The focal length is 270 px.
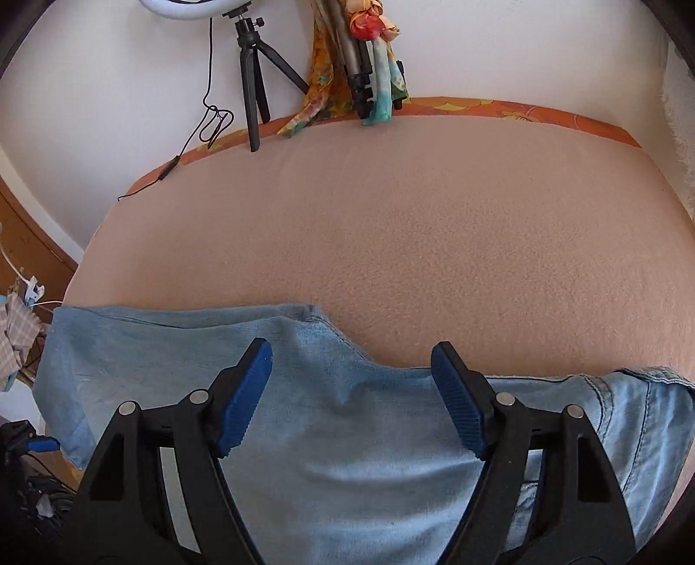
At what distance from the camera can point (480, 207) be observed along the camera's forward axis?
7.82 inches

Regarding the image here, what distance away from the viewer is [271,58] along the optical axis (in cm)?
28.5

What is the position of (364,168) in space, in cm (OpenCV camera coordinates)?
(1.6, -10.7, 25.9)

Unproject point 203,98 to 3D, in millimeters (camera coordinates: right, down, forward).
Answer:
(-274, -330, 371)

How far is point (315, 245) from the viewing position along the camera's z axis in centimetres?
21.4

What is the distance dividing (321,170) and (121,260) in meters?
0.339

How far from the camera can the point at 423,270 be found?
18.0 centimetres

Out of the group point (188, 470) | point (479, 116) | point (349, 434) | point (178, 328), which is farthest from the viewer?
point (479, 116)

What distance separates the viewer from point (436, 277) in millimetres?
175

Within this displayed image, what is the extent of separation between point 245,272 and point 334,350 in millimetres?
121

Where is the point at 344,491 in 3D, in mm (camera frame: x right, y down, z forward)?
(-2, 109, 101)

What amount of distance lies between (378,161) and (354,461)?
0.851 ft

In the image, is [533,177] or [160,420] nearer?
[160,420]

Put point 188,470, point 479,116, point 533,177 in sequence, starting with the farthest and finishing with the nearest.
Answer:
point 479,116 > point 533,177 > point 188,470

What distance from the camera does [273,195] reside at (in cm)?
26.8

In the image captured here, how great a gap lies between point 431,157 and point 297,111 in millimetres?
272

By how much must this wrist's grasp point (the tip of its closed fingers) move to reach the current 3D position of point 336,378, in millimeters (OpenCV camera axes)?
(-7, 18, 3)

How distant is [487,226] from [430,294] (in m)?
0.077

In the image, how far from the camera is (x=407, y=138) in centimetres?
27.7

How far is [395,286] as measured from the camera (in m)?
0.178

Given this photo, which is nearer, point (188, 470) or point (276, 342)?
point (188, 470)

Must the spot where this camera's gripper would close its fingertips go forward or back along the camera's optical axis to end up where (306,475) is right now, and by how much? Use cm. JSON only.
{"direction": "back", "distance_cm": 2.0}

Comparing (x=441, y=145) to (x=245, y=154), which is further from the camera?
(x=245, y=154)

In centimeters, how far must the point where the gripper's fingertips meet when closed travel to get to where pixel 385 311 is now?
4.8

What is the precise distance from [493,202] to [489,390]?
176 millimetres

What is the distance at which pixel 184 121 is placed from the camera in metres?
0.414

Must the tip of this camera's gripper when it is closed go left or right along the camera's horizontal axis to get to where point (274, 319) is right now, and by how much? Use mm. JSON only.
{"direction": "left", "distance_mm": 46}
